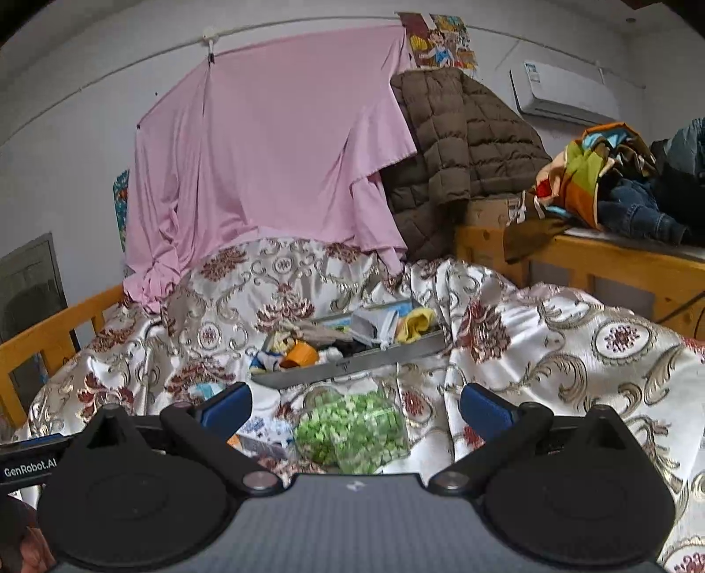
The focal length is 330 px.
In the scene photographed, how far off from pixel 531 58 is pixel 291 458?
2187mm

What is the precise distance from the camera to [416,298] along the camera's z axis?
2.650 ft

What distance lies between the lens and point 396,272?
94.5cm

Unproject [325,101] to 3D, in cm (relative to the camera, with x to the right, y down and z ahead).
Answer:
(-13.2, -85.8, 116.9)

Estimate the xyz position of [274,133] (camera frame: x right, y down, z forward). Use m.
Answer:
(-0.337, -0.706, 1.171)

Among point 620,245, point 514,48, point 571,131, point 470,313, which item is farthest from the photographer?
point 571,131

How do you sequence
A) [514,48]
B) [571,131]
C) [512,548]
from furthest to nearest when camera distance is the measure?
[571,131], [514,48], [512,548]

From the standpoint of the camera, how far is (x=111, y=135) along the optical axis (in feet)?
3.478

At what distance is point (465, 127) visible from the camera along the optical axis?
31.59 inches

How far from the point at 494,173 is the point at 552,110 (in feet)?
3.354

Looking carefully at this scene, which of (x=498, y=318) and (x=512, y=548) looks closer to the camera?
(x=512, y=548)

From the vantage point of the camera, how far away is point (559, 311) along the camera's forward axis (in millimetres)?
375

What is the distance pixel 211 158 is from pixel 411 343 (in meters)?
1.140

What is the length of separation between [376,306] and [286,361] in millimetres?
310

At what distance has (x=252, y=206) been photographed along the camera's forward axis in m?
1.179

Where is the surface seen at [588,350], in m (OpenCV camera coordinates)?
(0.272, 0.051, 0.311)

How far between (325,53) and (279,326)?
47.91 inches

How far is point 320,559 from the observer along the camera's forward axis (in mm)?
37

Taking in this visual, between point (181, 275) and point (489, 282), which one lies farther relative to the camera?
point (181, 275)

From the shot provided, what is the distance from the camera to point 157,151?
3.641 ft

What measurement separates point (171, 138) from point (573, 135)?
216.2cm

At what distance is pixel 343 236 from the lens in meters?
1.227

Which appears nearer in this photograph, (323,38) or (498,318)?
(498,318)
